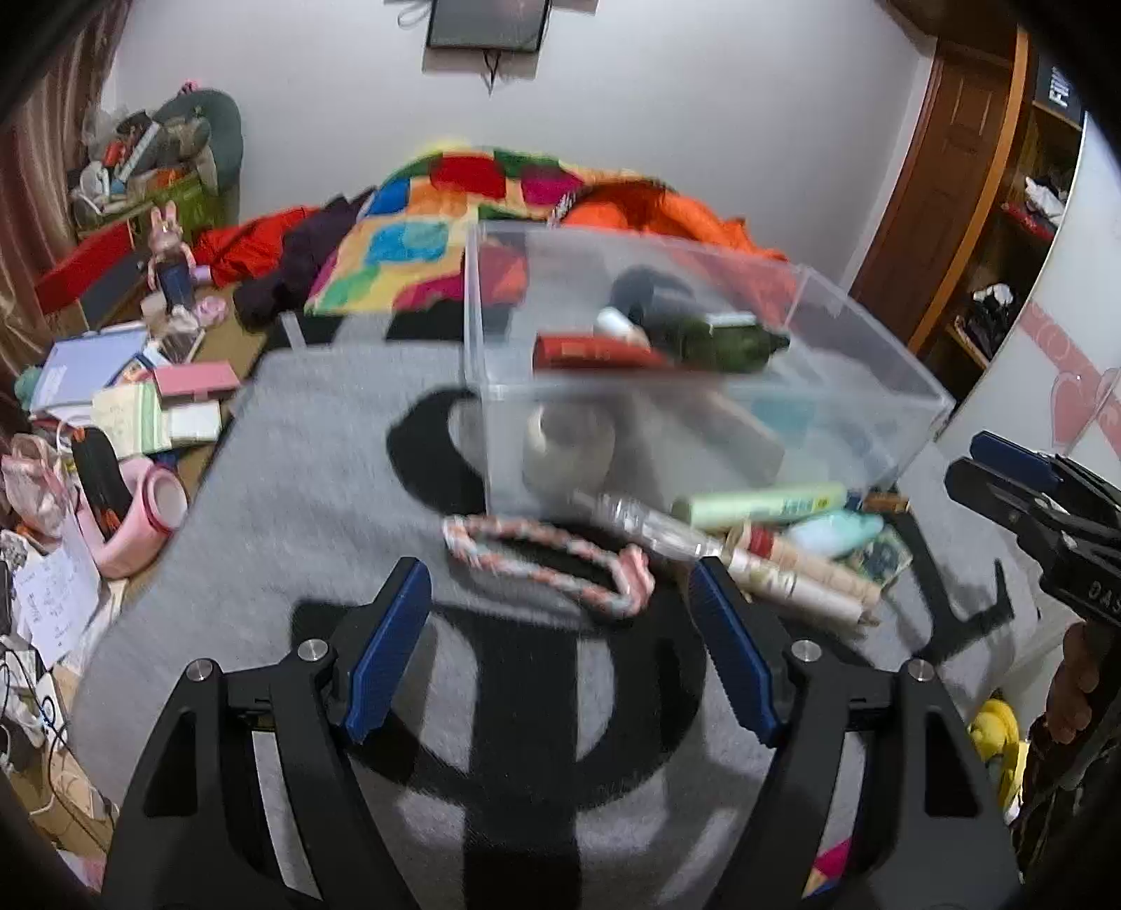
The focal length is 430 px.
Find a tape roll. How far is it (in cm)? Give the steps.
Position in the image: (569, 437)
Endpoints: (523, 445), (613, 453)
Apparent span = √((613 − 523)² + (453 − 445)²) = 90 px
Real span ≈ 3.1 cm
Distance = focal length × real span / apparent span = 430 × 3.1 / 90 = 14.8 cm
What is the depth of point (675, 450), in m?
0.153
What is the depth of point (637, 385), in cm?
12.6
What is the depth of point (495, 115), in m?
1.246
